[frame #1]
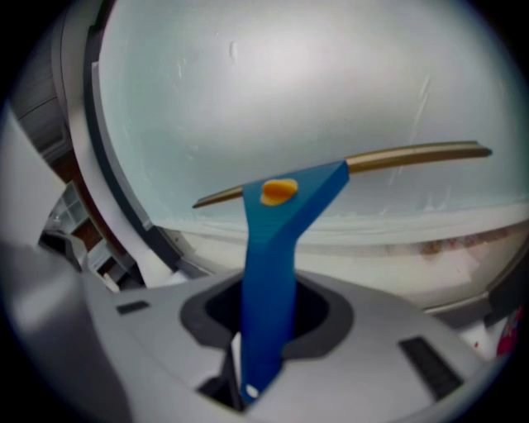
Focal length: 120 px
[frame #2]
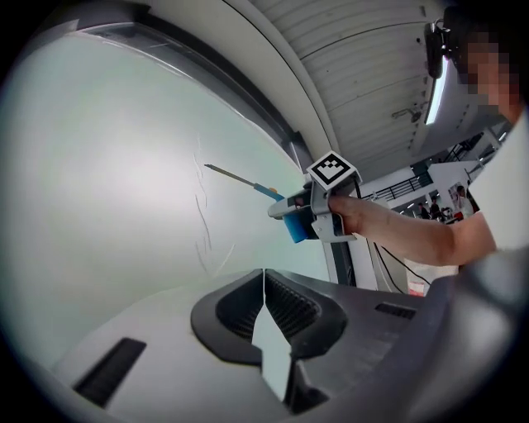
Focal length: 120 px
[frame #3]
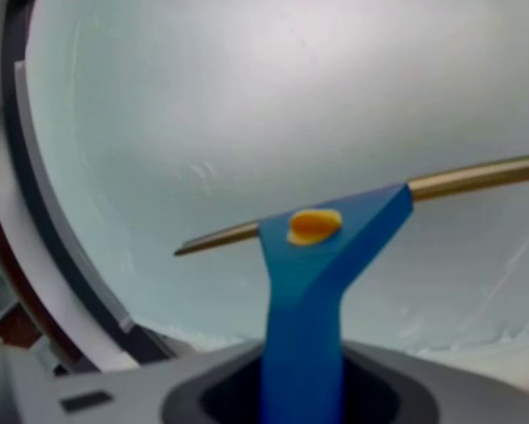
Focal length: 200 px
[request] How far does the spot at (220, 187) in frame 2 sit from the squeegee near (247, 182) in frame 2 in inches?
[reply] About 3.5 inches apart.
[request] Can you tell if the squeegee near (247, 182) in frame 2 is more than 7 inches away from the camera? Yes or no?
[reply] Yes
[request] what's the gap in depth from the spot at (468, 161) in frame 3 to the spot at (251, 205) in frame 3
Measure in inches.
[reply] It's 3.3 inches farther away.
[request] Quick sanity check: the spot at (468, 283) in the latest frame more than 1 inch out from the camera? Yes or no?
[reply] Yes
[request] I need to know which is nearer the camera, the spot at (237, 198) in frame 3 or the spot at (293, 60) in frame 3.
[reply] The spot at (293, 60) in frame 3, it seems.
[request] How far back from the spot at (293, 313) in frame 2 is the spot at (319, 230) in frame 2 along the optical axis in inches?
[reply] The spot at (319, 230) in frame 2 is 5.7 inches farther back.
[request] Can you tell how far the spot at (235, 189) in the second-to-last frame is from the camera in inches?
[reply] Around 12.2 inches.
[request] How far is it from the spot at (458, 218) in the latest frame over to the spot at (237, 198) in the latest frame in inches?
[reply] About 5.9 inches apart.
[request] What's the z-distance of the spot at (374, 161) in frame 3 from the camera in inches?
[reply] That's 3.9 inches.
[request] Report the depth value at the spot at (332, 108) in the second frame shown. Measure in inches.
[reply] Depth: 44.9 inches.
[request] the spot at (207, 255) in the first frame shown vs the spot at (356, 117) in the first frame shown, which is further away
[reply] The spot at (207, 255) in the first frame shown is the more distant one.
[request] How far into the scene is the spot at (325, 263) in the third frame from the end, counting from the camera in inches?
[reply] Roughly 17.7 inches.
